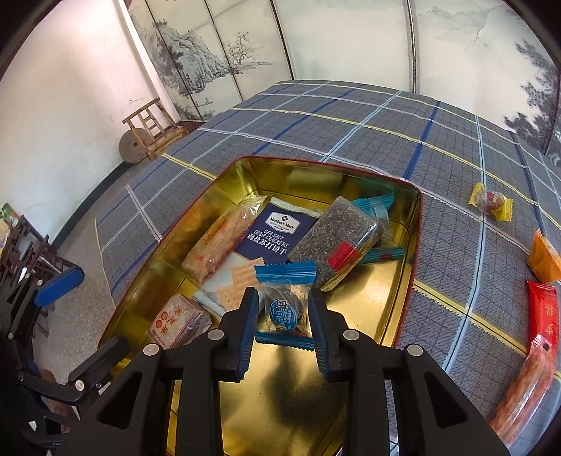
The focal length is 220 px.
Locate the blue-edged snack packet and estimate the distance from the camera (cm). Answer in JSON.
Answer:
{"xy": [283, 308], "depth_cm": 12.6}

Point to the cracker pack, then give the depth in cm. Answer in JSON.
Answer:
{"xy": [273, 235], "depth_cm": 17.7}

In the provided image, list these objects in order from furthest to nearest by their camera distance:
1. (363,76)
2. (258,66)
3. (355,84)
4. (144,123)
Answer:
(144,123), (258,66), (363,76), (355,84)

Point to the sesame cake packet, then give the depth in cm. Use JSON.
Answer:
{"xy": [179, 323], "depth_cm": 13.8}

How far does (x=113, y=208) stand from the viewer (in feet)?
1.09

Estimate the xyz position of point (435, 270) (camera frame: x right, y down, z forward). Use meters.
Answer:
(0.125, 0.027, 0.142)

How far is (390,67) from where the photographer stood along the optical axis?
1.484 ft

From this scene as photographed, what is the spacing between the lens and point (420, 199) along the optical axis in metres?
0.12

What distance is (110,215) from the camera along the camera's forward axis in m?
0.32

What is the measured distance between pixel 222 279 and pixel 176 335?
58mm

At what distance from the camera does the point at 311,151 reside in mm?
271

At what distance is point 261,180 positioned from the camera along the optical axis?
0.719ft

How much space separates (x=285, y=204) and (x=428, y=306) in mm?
150

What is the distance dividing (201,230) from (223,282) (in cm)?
5.9

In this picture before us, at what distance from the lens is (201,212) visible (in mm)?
185

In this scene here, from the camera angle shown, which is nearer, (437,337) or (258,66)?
(437,337)

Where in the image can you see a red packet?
(543, 312)

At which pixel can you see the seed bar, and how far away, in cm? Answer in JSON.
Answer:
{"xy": [336, 242], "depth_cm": 13.5}

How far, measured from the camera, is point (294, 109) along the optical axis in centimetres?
38.2

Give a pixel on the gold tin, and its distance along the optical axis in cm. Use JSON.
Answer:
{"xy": [403, 280], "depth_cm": 14.3}

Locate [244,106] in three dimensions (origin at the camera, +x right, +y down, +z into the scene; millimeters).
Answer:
(-95, -341, 479)

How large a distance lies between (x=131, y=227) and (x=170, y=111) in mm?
2034
